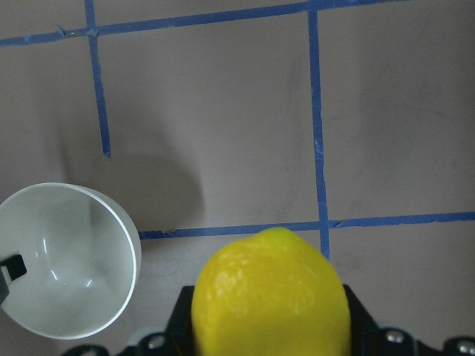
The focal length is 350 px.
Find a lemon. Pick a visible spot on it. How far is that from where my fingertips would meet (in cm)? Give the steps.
Where the fingertips would meet: at (264, 302), depth ≈ 16.0 cm
Lemon: at (269, 298), depth ≈ 12.8 cm
Ahead = object depth − fingertip depth = 12.8 − 16.0 = -3.2 cm
Right of the fingertips ≈ 0.0 cm
Down from the fingertips ≈ -1.3 cm
Distance = √(ahead² + right² + down²) = √((-3.2)² + 0.0² + (-1.3)²) = 3.5 cm
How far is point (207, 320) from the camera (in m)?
0.131
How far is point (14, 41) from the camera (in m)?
0.392
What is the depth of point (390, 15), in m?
0.355
